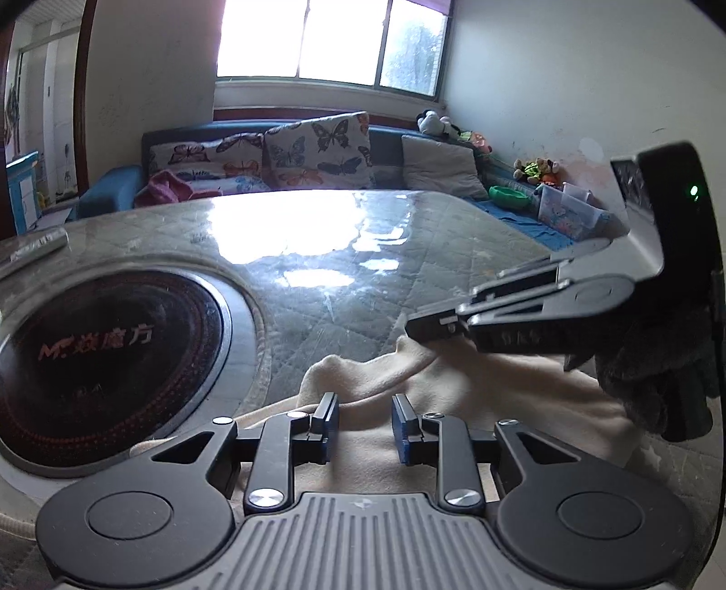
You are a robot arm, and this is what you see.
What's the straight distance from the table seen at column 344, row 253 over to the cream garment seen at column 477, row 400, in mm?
~203 mm

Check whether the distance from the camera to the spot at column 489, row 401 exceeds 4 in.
yes

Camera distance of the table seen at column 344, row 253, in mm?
Maybe 329 mm.

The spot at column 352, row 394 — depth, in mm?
It's 170 mm away.

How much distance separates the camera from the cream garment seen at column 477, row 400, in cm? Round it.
The camera is 18 cm from the cream garment seen at column 477, row 400.

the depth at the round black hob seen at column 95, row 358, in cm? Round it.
It's 17 cm away.

